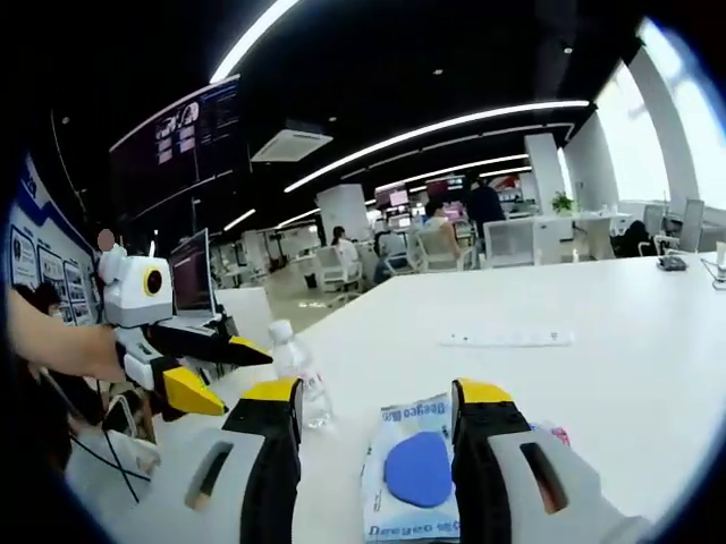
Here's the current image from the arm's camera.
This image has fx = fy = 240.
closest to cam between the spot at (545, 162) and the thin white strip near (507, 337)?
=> the thin white strip near (507, 337)
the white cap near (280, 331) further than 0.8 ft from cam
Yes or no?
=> yes
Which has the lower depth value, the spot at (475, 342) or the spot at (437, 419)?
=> the spot at (437, 419)
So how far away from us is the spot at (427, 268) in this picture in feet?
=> 8.8 ft
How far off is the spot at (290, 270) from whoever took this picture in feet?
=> 16.7 ft
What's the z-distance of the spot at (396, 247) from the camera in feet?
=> 11.1 ft
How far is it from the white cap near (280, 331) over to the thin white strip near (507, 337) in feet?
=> 1.4 ft
